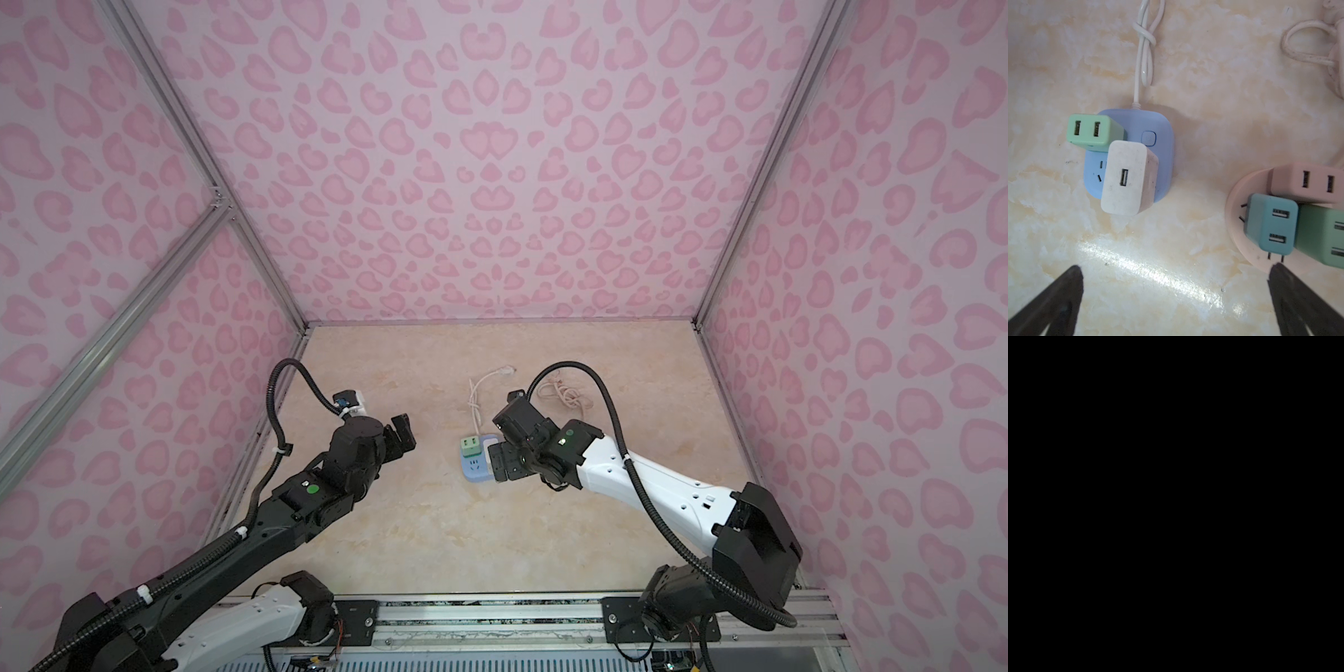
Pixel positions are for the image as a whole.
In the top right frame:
What depth does the camera see the spot at pixel [1088, 123] at, in cm? Answer in JSON.
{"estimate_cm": 16.6}
What depth does the camera see the spot at pixel [1090, 173] at, in cm? Answer in JSON.
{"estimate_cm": 20.9}
What depth does the camera see the white plug at [1129, 180] at, in cm? Answer in JSON.
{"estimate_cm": 14.8}
What depth does the camera see the spot at pixel [1271, 207] at, in cm? Answer in JSON.
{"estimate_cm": 14.7}
What depth does the camera see the blue power strip at [1165, 136] at, in cm? Answer in JSON.
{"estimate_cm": 20.3}
